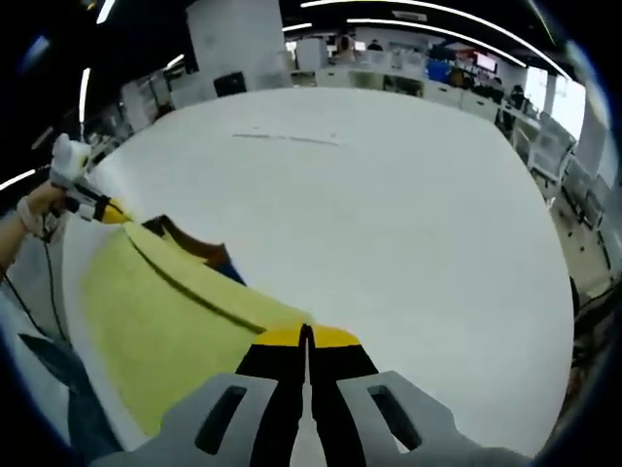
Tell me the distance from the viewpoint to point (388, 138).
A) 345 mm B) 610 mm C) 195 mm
A

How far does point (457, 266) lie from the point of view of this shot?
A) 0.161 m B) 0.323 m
A

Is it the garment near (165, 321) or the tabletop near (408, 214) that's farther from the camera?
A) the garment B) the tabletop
B

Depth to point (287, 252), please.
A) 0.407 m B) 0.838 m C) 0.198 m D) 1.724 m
C

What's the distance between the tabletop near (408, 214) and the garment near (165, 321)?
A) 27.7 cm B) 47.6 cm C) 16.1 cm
A

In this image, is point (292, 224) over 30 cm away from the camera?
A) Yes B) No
B

